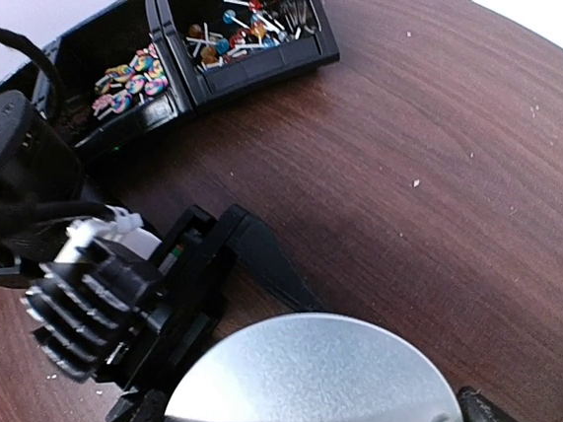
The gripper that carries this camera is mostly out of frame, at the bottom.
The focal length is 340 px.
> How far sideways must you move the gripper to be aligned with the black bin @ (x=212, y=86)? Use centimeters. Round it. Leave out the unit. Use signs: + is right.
-7
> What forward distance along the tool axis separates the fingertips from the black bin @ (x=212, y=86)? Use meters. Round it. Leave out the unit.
0.19
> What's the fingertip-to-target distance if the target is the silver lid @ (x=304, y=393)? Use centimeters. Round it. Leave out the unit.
2
